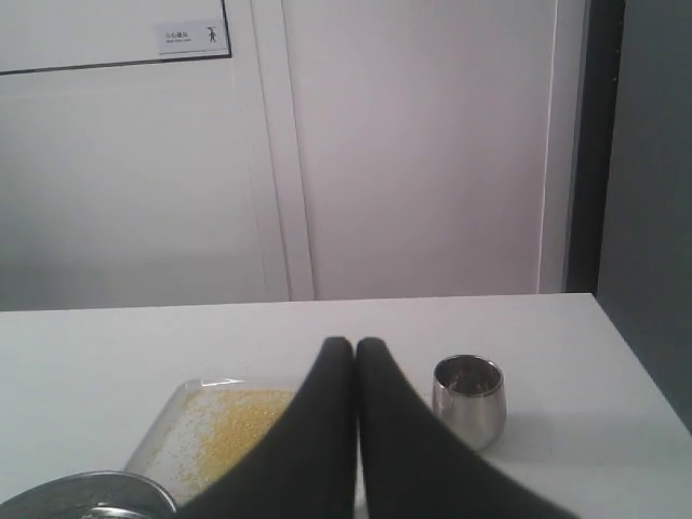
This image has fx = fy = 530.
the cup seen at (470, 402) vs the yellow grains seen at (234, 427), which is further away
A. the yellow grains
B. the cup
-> A
